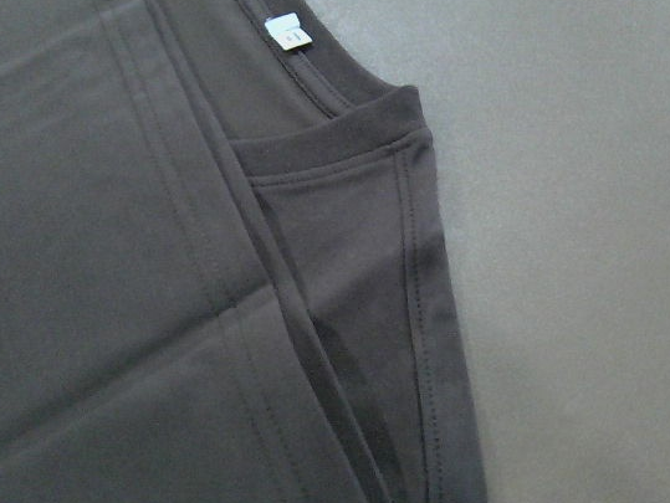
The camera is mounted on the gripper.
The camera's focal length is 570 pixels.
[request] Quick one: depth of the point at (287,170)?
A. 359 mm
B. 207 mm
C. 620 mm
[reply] B
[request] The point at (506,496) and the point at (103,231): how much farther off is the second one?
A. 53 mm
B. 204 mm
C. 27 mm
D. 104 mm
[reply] A
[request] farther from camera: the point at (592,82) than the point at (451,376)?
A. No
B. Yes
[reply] B
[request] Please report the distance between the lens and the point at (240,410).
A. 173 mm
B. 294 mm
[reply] A
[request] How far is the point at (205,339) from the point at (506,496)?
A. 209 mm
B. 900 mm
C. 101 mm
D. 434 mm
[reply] C
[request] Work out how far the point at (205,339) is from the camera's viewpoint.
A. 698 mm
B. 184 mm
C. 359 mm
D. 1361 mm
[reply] B
